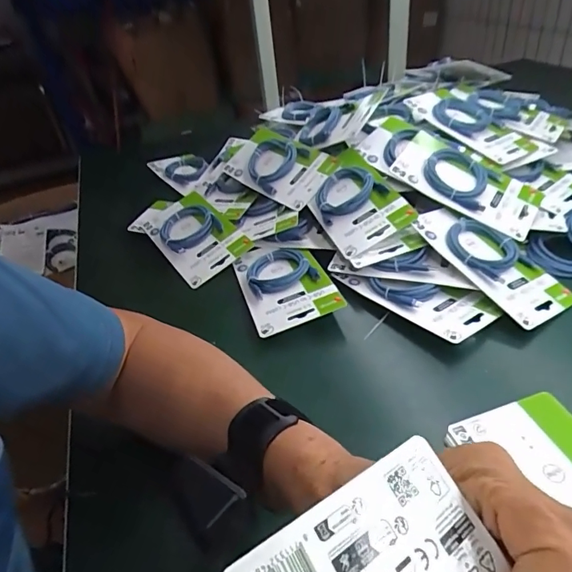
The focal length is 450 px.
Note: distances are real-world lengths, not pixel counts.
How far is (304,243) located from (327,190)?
8.5 centimetres

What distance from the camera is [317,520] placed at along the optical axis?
0.148 m

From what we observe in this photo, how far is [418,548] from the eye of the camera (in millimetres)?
157

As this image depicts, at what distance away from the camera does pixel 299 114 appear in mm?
855

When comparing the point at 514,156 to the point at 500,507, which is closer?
the point at 500,507

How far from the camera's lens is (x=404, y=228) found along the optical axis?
0.540 m

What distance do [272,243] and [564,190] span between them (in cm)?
39.9

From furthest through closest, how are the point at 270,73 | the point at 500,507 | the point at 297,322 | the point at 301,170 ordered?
1. the point at 270,73
2. the point at 301,170
3. the point at 297,322
4. the point at 500,507

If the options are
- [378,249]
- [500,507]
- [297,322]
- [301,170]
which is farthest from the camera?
[301,170]

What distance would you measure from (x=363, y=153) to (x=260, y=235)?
0.628ft

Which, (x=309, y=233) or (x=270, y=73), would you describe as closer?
(x=309, y=233)

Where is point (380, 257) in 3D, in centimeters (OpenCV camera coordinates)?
(11.2, -3.3, 53.4)

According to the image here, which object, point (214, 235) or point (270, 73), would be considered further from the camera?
point (270, 73)

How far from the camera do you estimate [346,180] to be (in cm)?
61.0

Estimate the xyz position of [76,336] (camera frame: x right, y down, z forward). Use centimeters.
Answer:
(-14.7, 3.6, 31.7)

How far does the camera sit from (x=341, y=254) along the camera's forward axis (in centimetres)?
55.4

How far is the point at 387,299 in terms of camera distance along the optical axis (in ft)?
1.639

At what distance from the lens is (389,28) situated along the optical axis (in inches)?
47.09

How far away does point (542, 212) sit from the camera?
57.1cm

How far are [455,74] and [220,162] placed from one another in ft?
1.448

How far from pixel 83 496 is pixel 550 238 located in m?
0.565

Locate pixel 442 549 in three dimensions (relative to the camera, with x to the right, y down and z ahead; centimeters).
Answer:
(5.6, 9.4, 16.0)

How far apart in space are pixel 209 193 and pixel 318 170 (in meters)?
0.206
